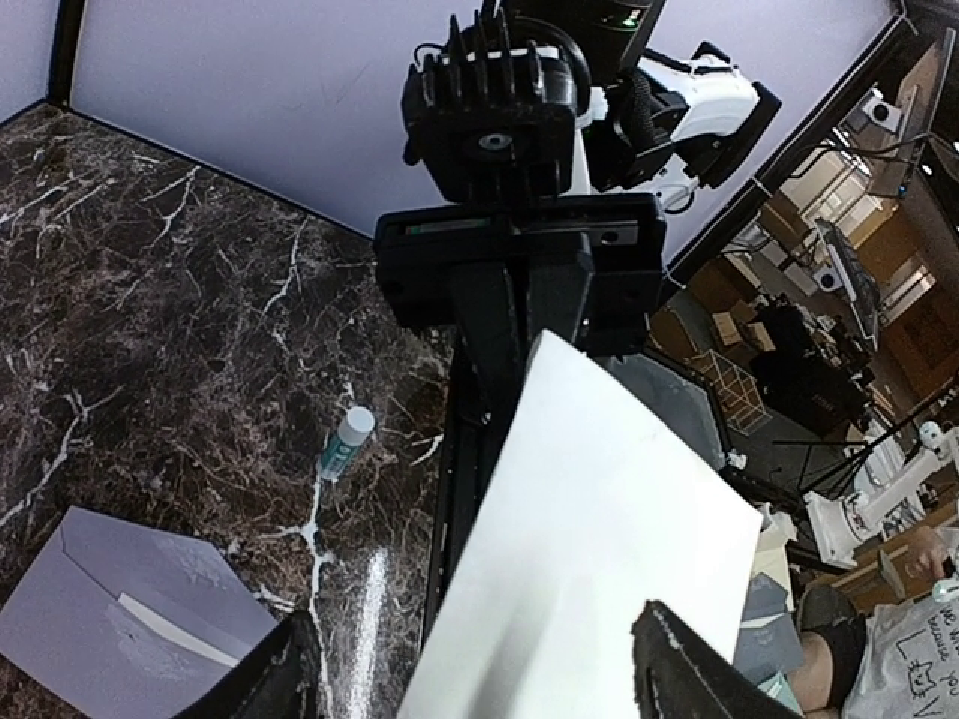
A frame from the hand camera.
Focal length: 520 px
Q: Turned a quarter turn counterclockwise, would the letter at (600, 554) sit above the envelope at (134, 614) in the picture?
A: yes
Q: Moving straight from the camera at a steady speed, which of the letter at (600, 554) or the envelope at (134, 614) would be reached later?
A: the envelope
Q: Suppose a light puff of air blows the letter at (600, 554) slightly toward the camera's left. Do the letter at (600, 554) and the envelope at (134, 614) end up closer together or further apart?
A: closer together
